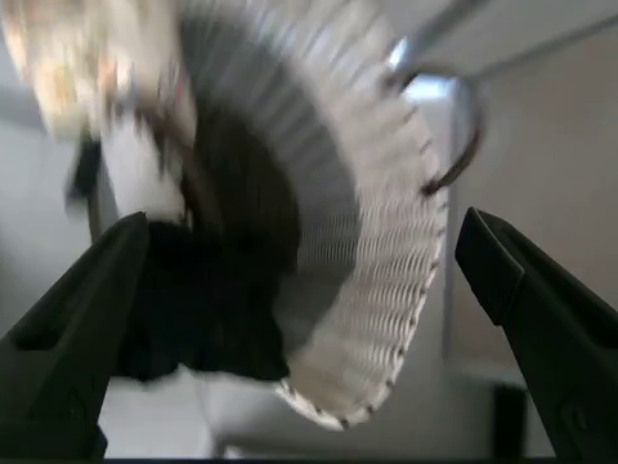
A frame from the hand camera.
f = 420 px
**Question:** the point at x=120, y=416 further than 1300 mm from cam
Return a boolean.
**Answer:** false

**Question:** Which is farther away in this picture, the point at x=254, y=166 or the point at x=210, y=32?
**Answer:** the point at x=254, y=166

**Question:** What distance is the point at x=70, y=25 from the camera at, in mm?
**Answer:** 260 mm

